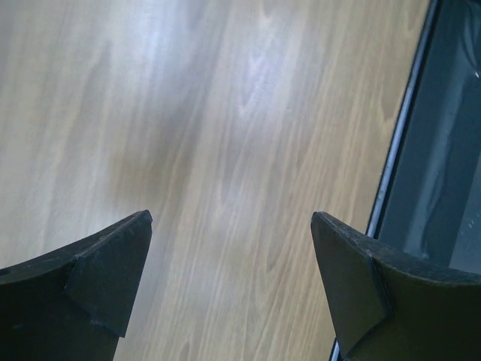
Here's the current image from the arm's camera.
[INFO] jaw tips to the black strip near [443, 151] forward along the approach axis: 7.2 inches
[INFO] the black strip near [443, 151] L/R of the jaws: right
